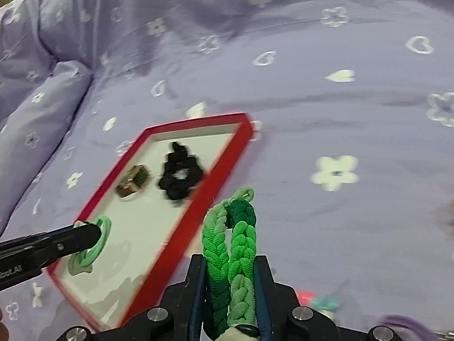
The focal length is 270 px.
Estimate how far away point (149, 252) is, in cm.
28.1
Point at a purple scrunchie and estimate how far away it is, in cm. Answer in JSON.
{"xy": [421, 340], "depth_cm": 11.2}
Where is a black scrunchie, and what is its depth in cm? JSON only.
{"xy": [175, 187], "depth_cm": 30.8}
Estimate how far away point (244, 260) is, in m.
0.116
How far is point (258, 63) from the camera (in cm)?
40.0
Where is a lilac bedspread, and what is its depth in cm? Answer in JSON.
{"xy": [385, 31], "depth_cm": 30.1}
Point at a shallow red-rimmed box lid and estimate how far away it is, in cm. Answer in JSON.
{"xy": [207, 140], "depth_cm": 37.4}
